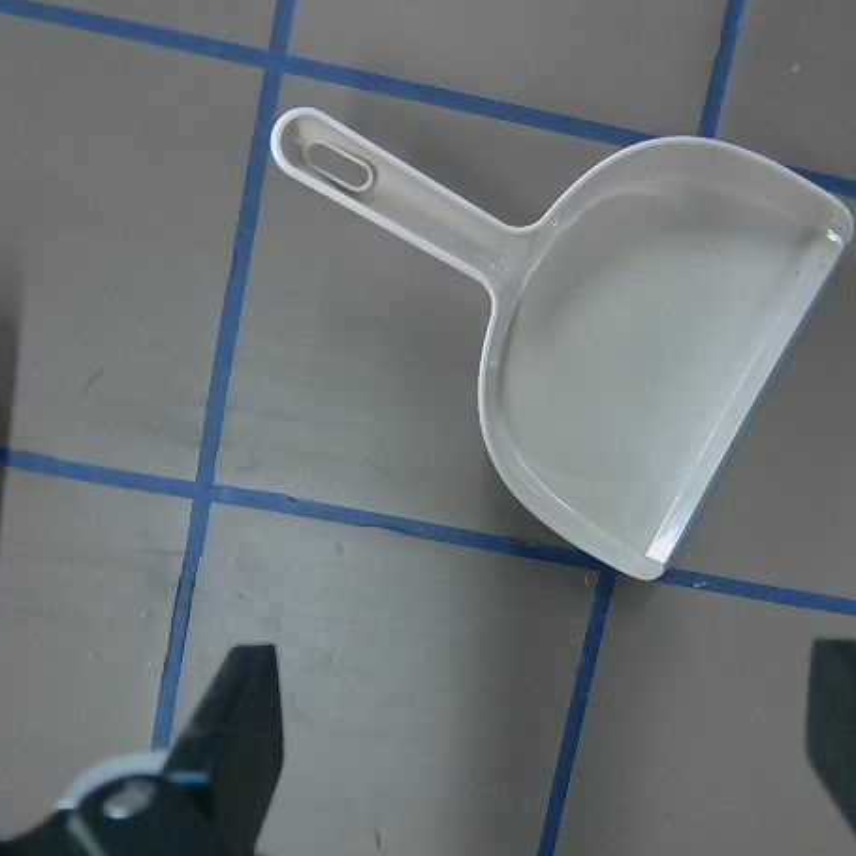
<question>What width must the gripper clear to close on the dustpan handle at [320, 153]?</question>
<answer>33 mm or so.</answer>
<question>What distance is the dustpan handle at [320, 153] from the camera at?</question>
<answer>Approximately 460 mm.</answer>
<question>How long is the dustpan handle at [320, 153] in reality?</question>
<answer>close to 143 mm</answer>
